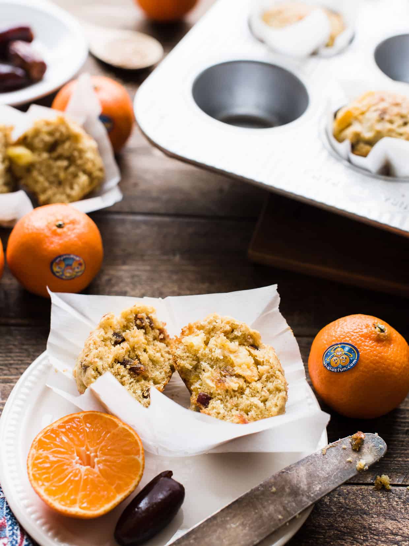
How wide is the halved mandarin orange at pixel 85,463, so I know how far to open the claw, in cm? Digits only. 5.2
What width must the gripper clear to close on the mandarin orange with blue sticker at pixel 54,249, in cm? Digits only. 5.1
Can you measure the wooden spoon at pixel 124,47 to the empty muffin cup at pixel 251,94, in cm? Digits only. 11.7
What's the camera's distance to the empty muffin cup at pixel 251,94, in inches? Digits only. 22.4
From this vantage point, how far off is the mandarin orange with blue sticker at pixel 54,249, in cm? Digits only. 44.7
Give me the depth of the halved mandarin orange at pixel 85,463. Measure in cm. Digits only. 38.4
